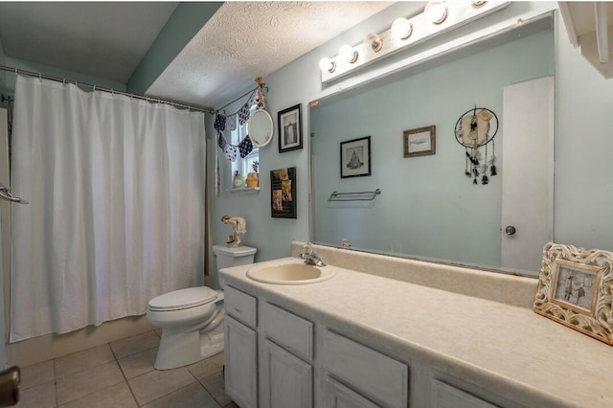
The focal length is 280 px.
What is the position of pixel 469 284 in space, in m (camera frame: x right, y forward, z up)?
(0.65, 1.11, -0.32)

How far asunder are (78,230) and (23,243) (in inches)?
12.1

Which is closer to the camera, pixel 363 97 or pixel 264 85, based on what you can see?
pixel 363 97

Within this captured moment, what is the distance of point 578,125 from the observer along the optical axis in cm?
92

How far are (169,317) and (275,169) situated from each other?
125cm

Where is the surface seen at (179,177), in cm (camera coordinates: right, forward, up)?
(-121, 265, 25)

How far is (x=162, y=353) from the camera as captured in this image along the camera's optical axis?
6.43 ft

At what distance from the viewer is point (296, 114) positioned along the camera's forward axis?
1.90 meters

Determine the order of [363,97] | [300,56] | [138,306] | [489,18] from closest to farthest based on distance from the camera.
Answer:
1. [489,18]
2. [363,97]
3. [300,56]
4. [138,306]

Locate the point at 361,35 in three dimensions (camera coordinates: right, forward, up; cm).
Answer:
(30, 154, 93)

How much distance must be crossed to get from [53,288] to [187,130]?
1.66 m

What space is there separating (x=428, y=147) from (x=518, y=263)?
1.98 ft

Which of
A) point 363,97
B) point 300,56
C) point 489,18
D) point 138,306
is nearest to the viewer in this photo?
point 489,18

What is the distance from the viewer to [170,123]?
2.61m

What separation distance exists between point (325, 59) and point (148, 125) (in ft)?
5.72

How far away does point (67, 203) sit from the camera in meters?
2.11

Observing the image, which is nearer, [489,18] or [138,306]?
[489,18]

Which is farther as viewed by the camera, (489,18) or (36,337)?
(36,337)

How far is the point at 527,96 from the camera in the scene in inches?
40.3

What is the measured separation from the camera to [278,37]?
1.64 metres

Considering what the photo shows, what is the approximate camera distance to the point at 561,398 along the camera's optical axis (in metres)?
0.54

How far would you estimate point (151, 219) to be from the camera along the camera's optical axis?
8.20 ft

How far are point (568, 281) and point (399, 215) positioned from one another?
687mm
